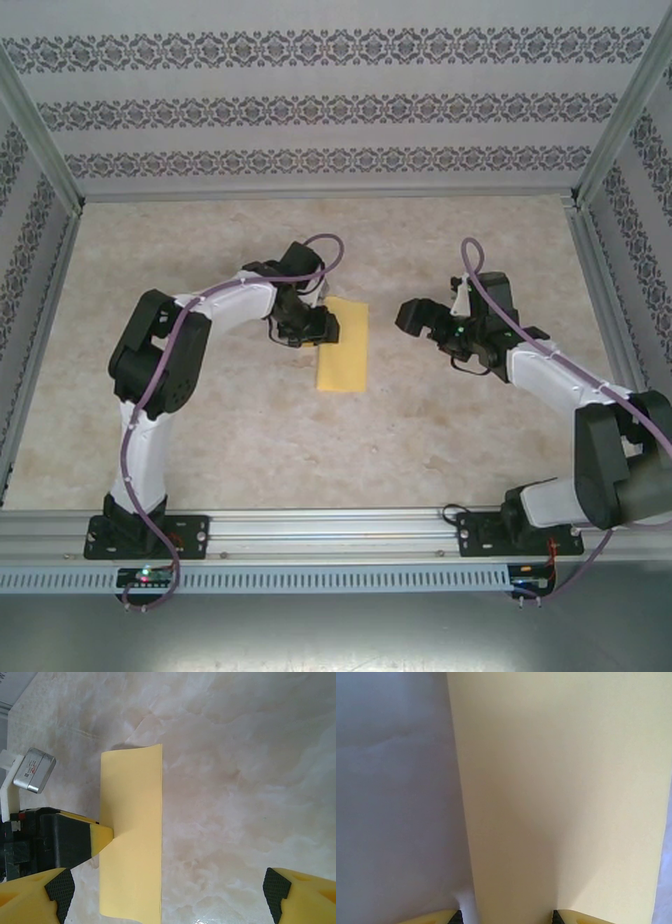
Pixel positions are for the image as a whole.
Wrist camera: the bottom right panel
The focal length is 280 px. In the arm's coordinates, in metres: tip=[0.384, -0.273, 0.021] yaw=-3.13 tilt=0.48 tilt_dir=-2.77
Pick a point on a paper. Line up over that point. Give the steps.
Paper: at (564, 790)
Where the gripper would land: (499, 912)
Gap right in the picture ≈ 0.023 m
Gap up in the picture ≈ 0.043 m
Picture right, in the arm's axes = (cos(yaw), sin(yaw)) = (cos(-3.13), sin(-3.13)) = (-1.000, -0.012)
Picture up, in the arm's axes = (-sin(yaw), cos(yaw)) = (0.012, -1.000)
Move = gap right × picture right + gap up × picture up = 0.023 × (-1.000, -0.012) + 0.043 × (0.012, -1.000) = (-0.022, -0.043) m
Target = tip + move = (0.384, -0.273) + (-0.022, -0.043) = (0.362, -0.316) m
Length of the move = √((-0.022)² + (-0.043)²) = 0.048 m
Lined up before the move (within 0.02 m)? 0.048 ≥ 0.02, so no
